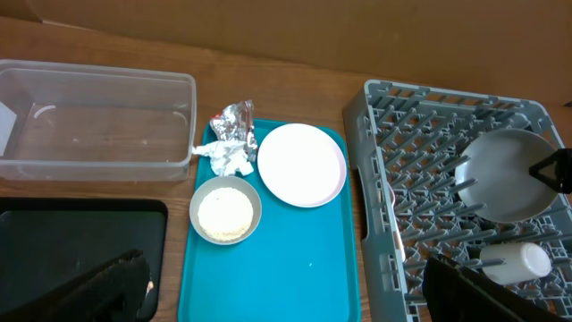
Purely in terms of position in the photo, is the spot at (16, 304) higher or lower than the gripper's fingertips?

The spot at (16, 304) is lower in the photo.

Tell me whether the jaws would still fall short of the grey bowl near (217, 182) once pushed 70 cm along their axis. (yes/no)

No.

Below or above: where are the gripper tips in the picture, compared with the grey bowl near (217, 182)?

In the picture, the gripper tips are below the grey bowl near (217, 182).

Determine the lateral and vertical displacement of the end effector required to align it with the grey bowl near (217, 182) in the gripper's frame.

Shift 124 mm left and 191 mm down.

